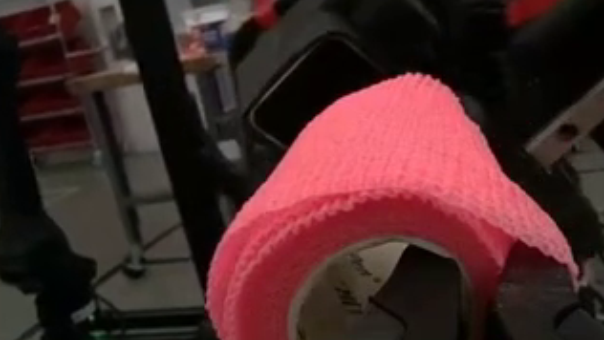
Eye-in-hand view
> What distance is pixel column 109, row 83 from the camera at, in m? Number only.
2.84
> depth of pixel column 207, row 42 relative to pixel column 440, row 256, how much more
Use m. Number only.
2.76
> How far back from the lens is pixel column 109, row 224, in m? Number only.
3.84
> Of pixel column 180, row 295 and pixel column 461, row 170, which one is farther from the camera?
pixel column 180, row 295
